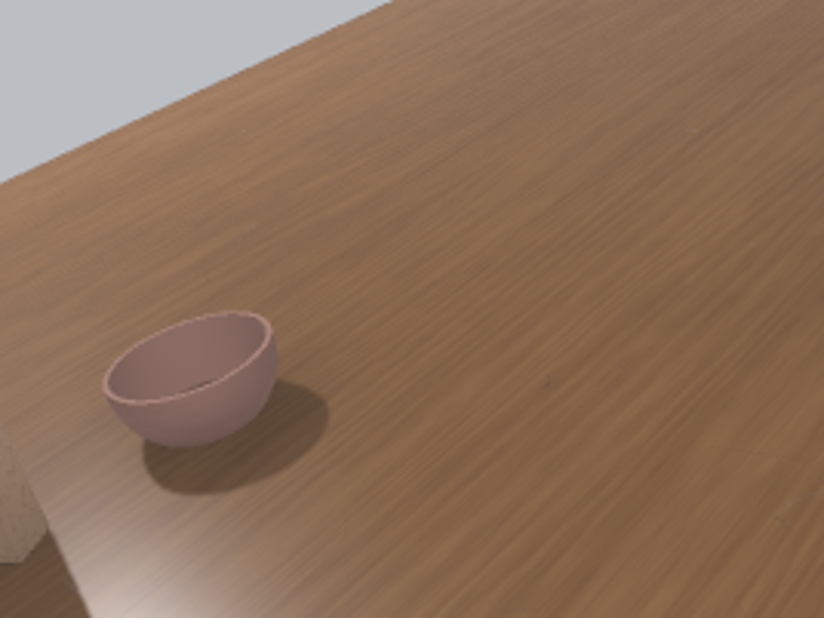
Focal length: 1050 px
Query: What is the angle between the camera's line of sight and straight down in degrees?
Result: 65
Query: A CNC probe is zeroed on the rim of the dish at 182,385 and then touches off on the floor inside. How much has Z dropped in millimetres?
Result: 23
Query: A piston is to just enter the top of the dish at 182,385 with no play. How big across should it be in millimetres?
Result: 61
